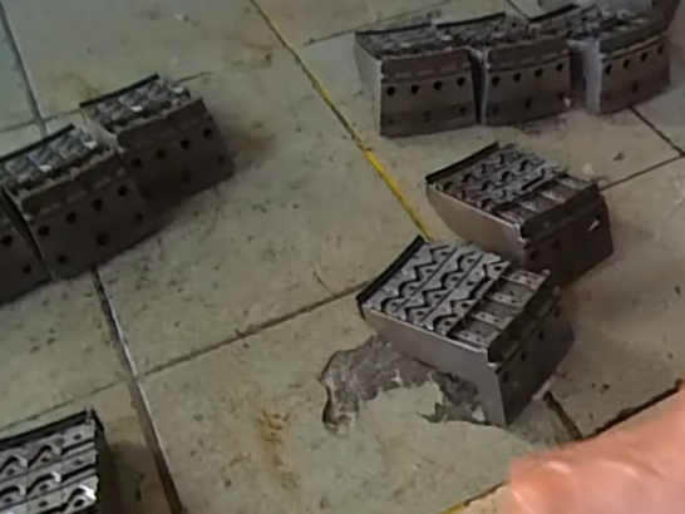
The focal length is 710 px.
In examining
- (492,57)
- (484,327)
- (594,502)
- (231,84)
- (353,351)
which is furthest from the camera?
(231,84)

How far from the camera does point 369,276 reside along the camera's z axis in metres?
0.556

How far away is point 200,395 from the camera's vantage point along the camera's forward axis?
49.2 cm

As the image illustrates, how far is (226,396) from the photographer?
49.1cm

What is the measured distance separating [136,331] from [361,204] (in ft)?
0.689

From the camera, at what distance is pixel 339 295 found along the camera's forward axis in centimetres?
54.4

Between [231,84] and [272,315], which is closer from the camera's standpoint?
[272,315]

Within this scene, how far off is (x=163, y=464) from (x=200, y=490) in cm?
3.2

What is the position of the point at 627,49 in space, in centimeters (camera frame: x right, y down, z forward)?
(25.8, -18.8, 64.3)

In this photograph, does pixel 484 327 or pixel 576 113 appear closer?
pixel 484 327

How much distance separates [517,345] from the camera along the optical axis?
456 mm

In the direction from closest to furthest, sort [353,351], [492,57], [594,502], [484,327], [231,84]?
[594,502]
[484,327]
[353,351]
[492,57]
[231,84]

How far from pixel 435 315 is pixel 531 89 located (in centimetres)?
28.2

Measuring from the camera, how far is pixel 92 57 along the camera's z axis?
0.725 meters

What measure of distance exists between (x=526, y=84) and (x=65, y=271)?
1.397 feet

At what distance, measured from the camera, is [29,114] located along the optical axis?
66.8 cm

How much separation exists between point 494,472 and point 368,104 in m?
0.367

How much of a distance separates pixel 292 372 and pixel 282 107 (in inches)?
11.20

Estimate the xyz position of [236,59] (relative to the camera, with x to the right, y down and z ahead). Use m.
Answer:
(-0.108, -0.201, 0.723)

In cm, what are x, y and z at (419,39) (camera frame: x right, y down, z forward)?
(7.3, -20.6, 67.3)

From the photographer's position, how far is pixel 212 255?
0.570 m

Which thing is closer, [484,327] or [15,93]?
[484,327]

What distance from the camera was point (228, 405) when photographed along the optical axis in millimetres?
487
